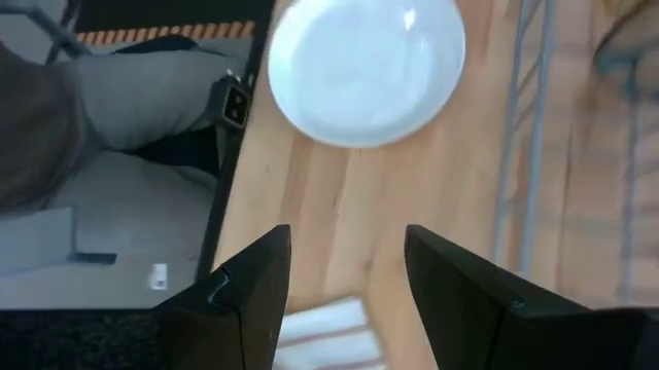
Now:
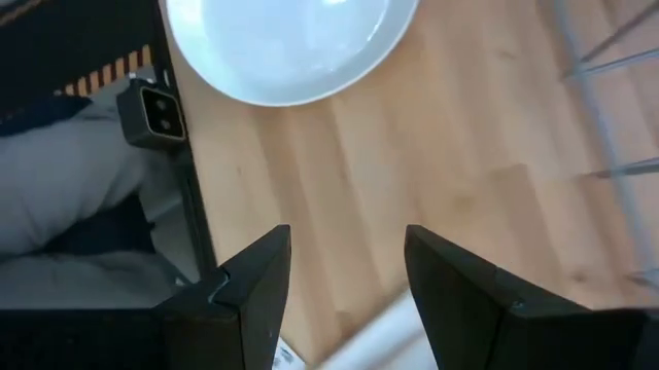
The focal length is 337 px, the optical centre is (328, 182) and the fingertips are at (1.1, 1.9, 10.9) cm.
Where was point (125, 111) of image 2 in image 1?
[213, 95]
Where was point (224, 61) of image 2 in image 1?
[296, 89]
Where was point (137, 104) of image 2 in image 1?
[223, 94]
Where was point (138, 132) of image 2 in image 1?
[215, 111]
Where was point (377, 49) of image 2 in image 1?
[401, 126]
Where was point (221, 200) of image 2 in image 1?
[246, 183]
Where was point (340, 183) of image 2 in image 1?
[330, 209]
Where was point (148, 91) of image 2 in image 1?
[234, 89]
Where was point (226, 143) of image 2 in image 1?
[267, 145]
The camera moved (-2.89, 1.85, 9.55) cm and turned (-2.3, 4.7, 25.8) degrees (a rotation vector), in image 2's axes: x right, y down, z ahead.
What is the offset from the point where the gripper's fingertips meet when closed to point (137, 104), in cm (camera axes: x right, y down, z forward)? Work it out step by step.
In image 1: (223, 94)
Lens distortion: small
With the camera's turn undone = (223, 94) rotated by (2.3, -4.7, -25.8) degrees = (159, 140)
Disparity in y = 140 - 104 = 36 px
Pixels from centre = 140 - 182 = -42 px
Depth = (focal length · move down - pixels from centre · move ahead) / disparity = (337 · 1.85 - (-42) · 9.55) / 36 = (623.45 - (-401.1)) / 36 = 1024.55 / 36 = 28.5 cm
Right of the camera ≈ -16.3 cm
Down from the camera ≈ -6.6 cm
From the fingertips = (right, down, depth) - fingertips = (-16.3, -6.6, 28.5) - (1.1, 1.9, 10.9) = (-17.4, -8.5, 17.6) cm
Between the fingers? no
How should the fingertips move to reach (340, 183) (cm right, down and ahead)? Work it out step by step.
In image 1: (330, 209)
Lens distortion: small
With the camera's turn undone = (330, 209) rotated by (2.3, -4.7, -25.8) degrees = (312, 198)
Disparity in x = 312 - 340 = -28 px
Pixels from centre = 312 - 328 = -16 px
Depth = (focal length · move right - pixels from centre · move ahead) / disparity = (337 · (-2.89) - (-16) · 9.55) / (-28) = (-973.93 - (-152.8)) / (-28) = -821.13 / (-28) = 29.3 cm
Right of the camera = (x - centre x) · depth / focal length = (340 - 328) · 29.3 / 337 = 1.0 cm
Down from the camera = (y - centre y) · depth / focal length = (183 - 182) · 29.3 / 337 = 0.1 cm
From the fingertips = (right, down, depth) - fingertips = (1.0, 0.1, 29.3) - (1.1, 1.9, 10.9) = (-0.1, -1.8, 18.4) cm
Between the fingers? no
